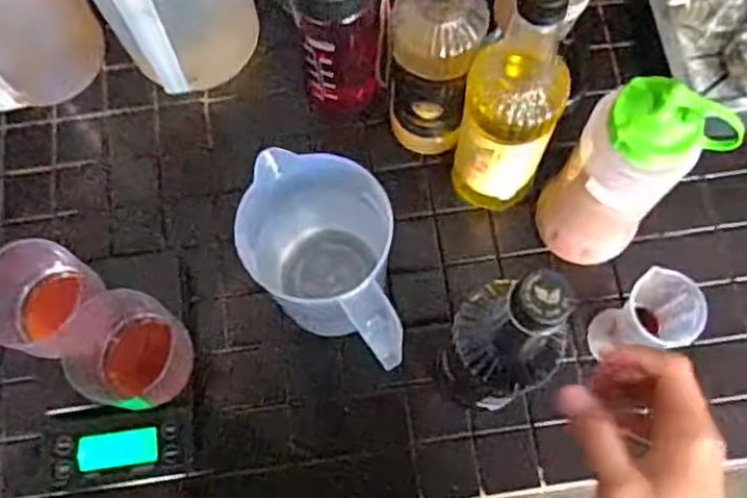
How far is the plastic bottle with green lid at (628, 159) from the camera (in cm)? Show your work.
Edge pixels: (544, 246), (709, 98)
Physical size ≈ 17.1 cm
Apparent size = √((709 − 544)² + (246 − 98)²) = 222 px
Focal length ≈ 730 px
Distance from the camera = focal length × physical size / apparent size = 730 × 17.1 / 222 = 56.2 cm
